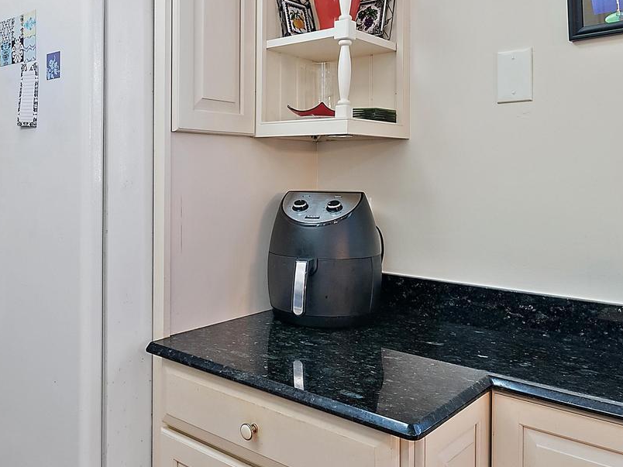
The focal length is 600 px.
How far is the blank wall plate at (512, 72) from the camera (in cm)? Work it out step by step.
Edge pixels: (514, 49), (514, 102)
Real span ~ 12.4 cm
Apparent span = 102 - 49 = 53 px
Distance = focal length * real span / apparent span = 600 * 12.4 / 53 = 140.4 cm
